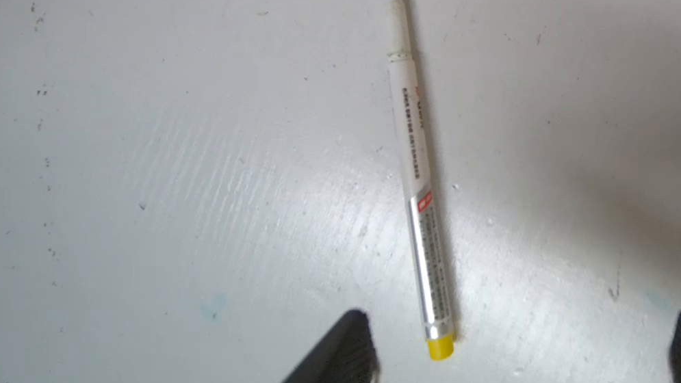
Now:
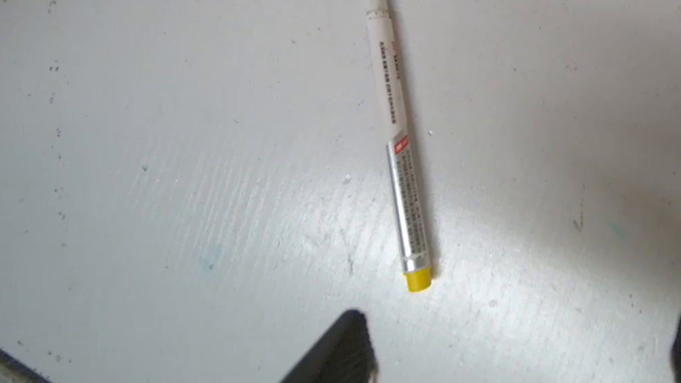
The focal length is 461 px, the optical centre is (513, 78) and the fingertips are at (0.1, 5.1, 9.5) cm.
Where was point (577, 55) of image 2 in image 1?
[617, 111]
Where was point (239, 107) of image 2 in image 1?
[246, 146]
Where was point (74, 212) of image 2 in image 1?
[65, 248]
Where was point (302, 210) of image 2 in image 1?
[313, 262]
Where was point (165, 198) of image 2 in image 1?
[164, 240]
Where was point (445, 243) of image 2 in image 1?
[468, 305]
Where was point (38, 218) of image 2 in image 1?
[26, 253]
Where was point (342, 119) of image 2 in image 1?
[359, 165]
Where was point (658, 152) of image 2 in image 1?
out of view
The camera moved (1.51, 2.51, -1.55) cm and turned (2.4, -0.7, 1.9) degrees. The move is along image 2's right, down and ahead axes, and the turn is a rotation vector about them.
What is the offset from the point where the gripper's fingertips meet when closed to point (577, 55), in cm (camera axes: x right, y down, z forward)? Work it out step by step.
Match in image 1: (617, 111)
Lens distortion: small
Corrected for the turn = (617, 111) rotated by (-2.4, 0.7, -1.9) degrees = (625, 127)
Shift in y = 127 - 55 = 72 px
Pixels from centre = 127 - 78 = 49 px
Depth = (focal length · move down - pixels from centre · move ahead) / shift = (461 · 2.51 - 49 · (-1.55)) / 72 = (1157.11 - (-75.95)) / 72 = 1233.06 / 72 = 17.1 cm
Right of the camera = (x - centre x) · depth / focal length = (577 - 513) · 17.1 / 461 = 2.4 cm
Down from the camera = (y - centre y) · depth / focal length = (55 - 78) · 17.1 / 461 = -0.9 cm
From the fingertips = (right, down, depth) - fingertips = (2.4, -0.9, 17.1) - (0.1, 5.1, 9.5) = (2.3, -6.0, 7.6) cm
Between the fingers? no
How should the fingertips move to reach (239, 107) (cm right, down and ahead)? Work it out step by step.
Match in image 1: (246, 146)
Lens distortion: small
Corrected for the turn = (246, 146) rotated by (-2.4, 0.7, -1.9) degrees = (254, 174)
Shift in y = 174 - 107 = 67 px
Pixels from centre = 174 - 78 = 96 px
Depth = (focal length · move down - pixels from centre · move ahead) / shift = (461 · 2.51 - 96 · (-1.55)) / 67 = (1157.11 - (-148.8)) / 67 = 1305.91 / 67 = 19.5 cm
Right of the camera = (x - centre x) · depth / focal length = (239 - 513) · 19.5 / 461 = -11.6 cm
Down from the camera = (y - centre y) · depth / focal length = (107 - 78) · 19.5 / 461 = 1.2 cm
From the fingertips = (right, down, depth) - fingertips = (-11.6, 1.2, 19.5) - (0.1, 5.1, 9.5) = (-11.7, -3.9, 10.0) cm
Between the fingers? no
